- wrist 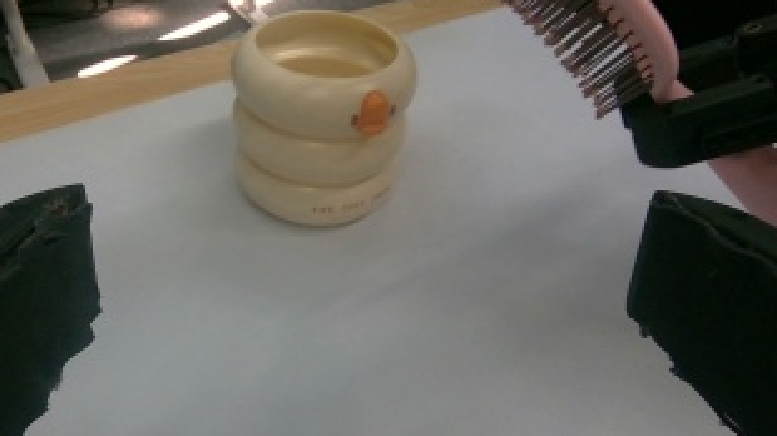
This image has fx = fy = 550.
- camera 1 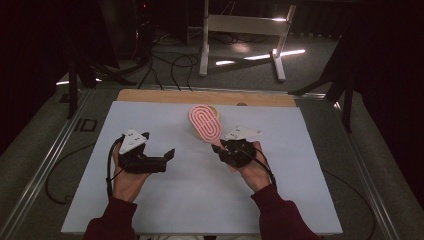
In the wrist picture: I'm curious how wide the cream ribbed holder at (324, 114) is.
Approx. 9.4 cm.

